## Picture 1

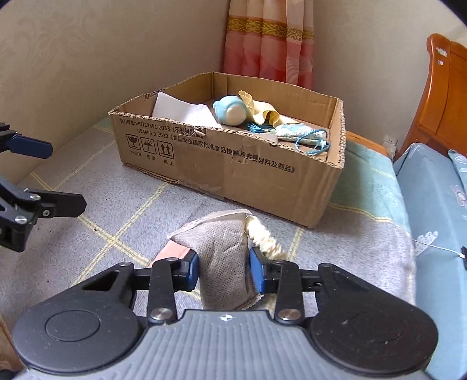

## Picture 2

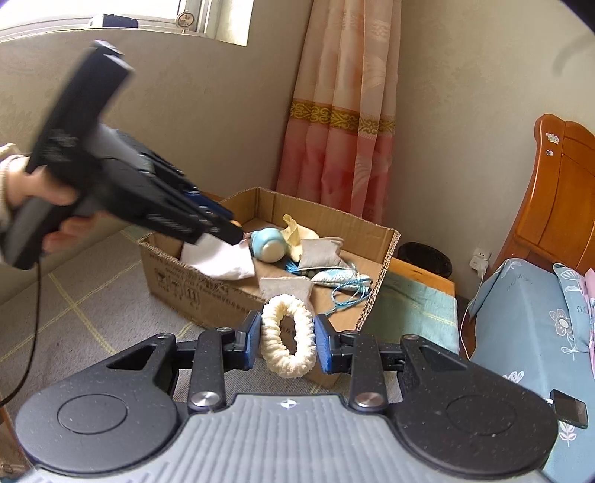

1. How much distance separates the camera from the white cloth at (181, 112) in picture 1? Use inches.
12.4
